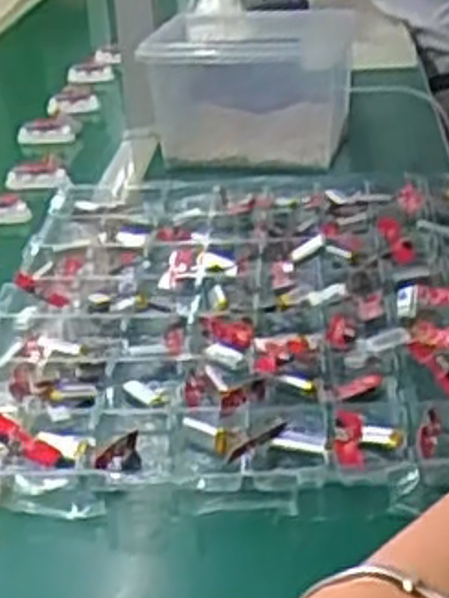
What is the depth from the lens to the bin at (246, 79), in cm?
111.7
